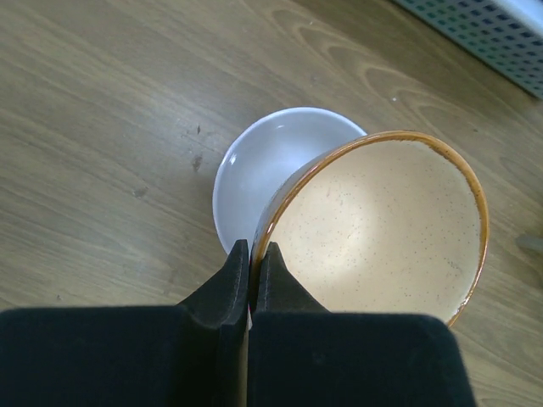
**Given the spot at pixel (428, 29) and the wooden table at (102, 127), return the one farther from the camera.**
the spot at pixel (428, 29)

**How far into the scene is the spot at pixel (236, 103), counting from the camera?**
approx. 253 millimetres

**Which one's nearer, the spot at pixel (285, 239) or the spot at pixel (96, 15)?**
the spot at pixel (285, 239)

